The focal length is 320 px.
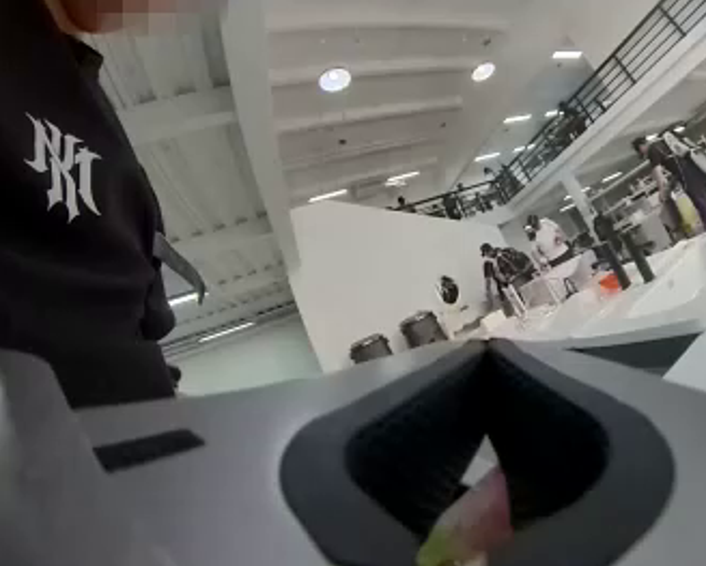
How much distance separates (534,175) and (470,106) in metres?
2.069

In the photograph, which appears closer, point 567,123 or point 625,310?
point 625,310

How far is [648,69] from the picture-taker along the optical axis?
8.774 ft

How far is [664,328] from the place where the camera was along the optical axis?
0.464m

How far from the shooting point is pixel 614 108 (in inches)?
136.84

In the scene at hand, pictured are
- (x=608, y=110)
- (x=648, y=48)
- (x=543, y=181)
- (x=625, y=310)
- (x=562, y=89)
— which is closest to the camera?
(x=625, y=310)

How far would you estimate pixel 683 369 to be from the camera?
35.2 centimetres

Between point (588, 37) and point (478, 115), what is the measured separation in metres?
2.786

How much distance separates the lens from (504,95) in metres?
5.041

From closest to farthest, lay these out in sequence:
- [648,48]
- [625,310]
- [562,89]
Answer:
[625,310] → [648,48] → [562,89]

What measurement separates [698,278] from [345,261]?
469.3 cm

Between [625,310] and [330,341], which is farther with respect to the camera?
[330,341]

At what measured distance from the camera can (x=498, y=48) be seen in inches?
179.79

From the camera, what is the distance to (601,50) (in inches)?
127.68

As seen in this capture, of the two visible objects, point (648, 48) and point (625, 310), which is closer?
point (625, 310)

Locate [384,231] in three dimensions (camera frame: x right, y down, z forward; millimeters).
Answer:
(490, -834, 5420)

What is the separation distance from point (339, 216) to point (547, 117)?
449.9cm

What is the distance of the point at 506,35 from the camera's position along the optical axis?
4.290 metres

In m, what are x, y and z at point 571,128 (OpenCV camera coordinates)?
(3.899, -2.745, 4.519)

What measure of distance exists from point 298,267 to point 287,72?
2.925 meters

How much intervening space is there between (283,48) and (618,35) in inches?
211.36

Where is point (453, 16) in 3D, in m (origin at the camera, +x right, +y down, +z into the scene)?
(1.282, -4.197, 3.864)

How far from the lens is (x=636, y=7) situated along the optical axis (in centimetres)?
237.2
